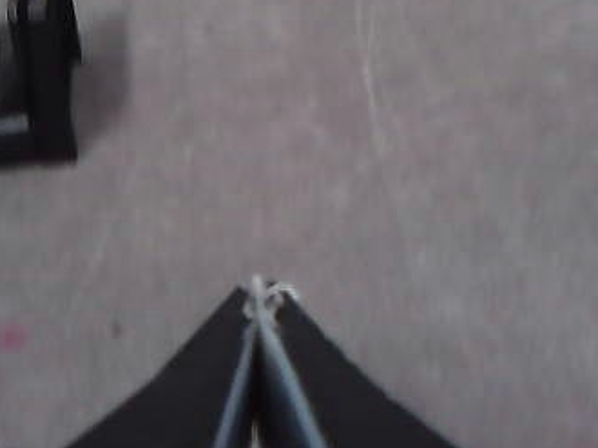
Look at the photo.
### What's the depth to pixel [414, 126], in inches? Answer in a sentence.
The estimated depth of pixel [414, 126] from the camera is 15.7 in.

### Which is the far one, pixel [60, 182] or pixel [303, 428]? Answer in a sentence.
Out of pixel [60, 182] and pixel [303, 428], the one further from the camera is pixel [60, 182].

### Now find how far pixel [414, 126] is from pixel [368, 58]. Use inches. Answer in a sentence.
Pixel [368, 58] and pixel [414, 126] sit about 2.9 in from each other.

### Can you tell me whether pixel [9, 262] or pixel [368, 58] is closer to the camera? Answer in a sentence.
Of the two, pixel [9, 262] and pixel [368, 58], the one nearest the camera is pixel [9, 262].

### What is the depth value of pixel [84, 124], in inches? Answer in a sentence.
Seen from the camera, pixel [84, 124] lies at a depth of 16.0 in.

